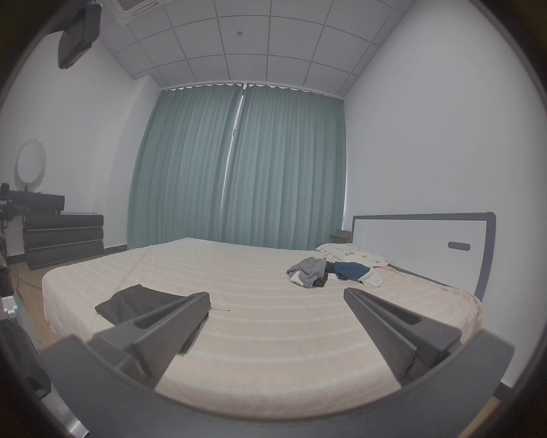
Of the spot at pixel (x=347, y=210) and the spot at pixel (x=311, y=261), the one in front from the camera's view is the spot at pixel (x=311, y=261).
Along the camera's viewing axis, the spot at pixel (x=157, y=183) is 1.8 metres out.
From the look of it, the spot at pixel (x=203, y=269) is 0.8 metres from the camera.
Checking the spot at pixel (x=255, y=240) against the spot at pixel (x=391, y=191), the farther from the camera turns out to be the spot at pixel (x=255, y=240).
The camera sees the spot at pixel (x=360, y=245) at a depth of 1.5 metres.
As the crow flies, the spot at pixel (x=157, y=183) to the spot at pixel (x=255, y=240) is 1.7 metres.
